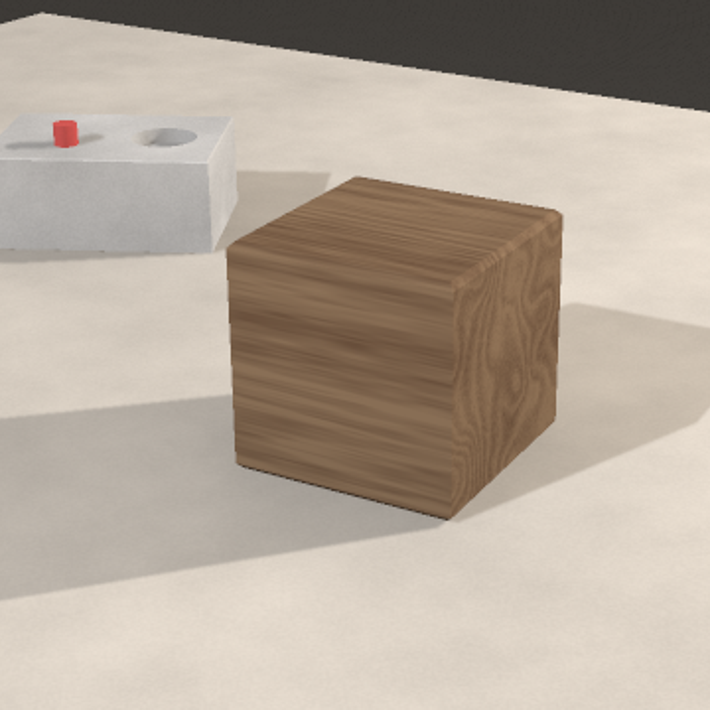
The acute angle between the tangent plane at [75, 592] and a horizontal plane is 0°.
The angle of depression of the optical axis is 24°.
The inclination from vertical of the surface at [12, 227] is 0°.
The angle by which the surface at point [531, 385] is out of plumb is 0°.
